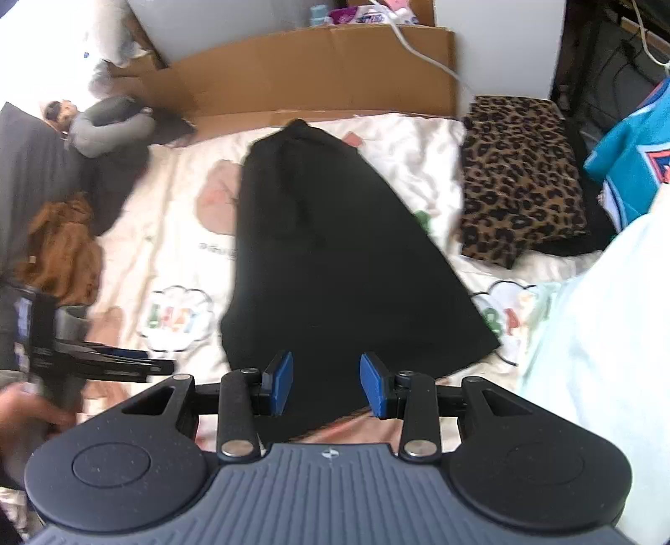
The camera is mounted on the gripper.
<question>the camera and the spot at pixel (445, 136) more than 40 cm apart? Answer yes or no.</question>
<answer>yes</answer>
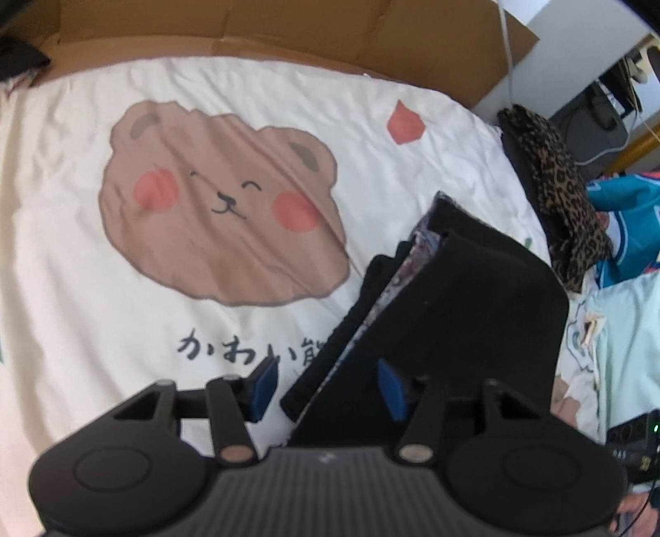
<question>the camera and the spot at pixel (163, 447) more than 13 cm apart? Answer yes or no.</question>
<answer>no</answer>
